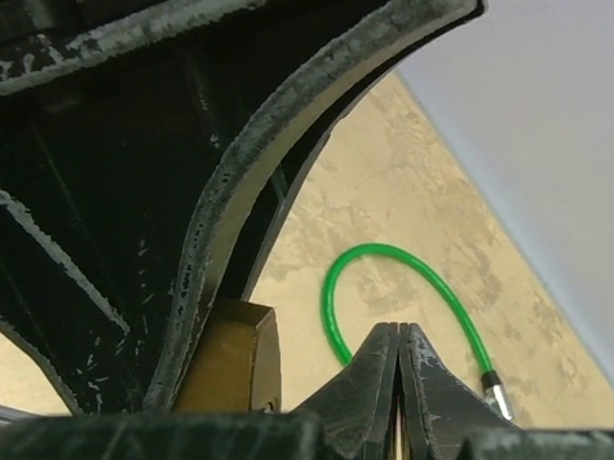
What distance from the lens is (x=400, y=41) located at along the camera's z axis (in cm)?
6.5

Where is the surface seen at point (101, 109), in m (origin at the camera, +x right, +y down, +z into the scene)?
(-0.031, -0.019, 0.094)

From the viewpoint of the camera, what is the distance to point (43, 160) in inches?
3.97

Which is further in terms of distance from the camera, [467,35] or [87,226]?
[467,35]

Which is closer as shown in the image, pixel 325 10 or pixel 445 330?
pixel 325 10

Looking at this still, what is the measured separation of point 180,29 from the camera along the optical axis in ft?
0.238

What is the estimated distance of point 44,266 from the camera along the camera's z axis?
4.41 inches

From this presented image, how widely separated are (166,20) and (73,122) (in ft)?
0.106

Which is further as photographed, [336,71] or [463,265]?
[463,265]

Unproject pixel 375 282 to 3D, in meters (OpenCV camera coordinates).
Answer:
(0.079, 0.059, 0.631)

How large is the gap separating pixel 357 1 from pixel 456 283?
2.138ft

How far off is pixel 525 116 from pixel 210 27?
76.9 cm

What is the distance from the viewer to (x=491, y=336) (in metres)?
0.667

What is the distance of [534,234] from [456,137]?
0.193 meters

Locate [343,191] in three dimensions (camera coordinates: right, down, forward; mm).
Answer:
(46, -46, 682)

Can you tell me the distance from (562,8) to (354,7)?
2.422ft

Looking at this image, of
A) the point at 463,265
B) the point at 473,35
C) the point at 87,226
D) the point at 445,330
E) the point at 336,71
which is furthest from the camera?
the point at 473,35

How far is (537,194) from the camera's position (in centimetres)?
77.4

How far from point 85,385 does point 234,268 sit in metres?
0.038

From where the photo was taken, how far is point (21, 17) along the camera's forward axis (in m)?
0.078

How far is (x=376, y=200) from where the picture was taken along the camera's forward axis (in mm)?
700

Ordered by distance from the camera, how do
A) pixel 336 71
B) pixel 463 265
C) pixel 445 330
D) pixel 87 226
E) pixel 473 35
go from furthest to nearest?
pixel 473 35
pixel 463 265
pixel 445 330
pixel 87 226
pixel 336 71

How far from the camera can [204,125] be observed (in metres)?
0.084
